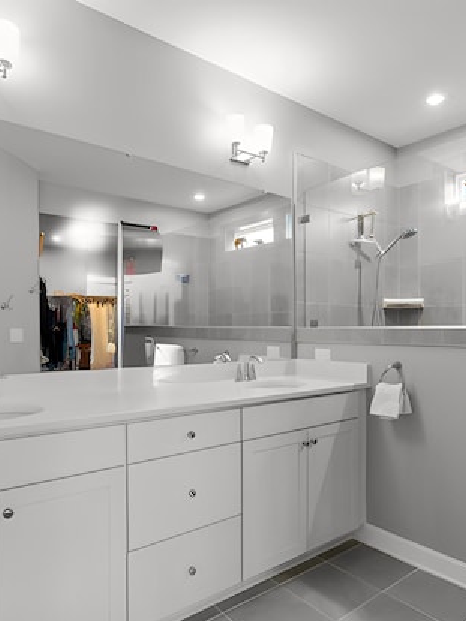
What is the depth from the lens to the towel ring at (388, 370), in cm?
218.0
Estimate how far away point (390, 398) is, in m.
2.104
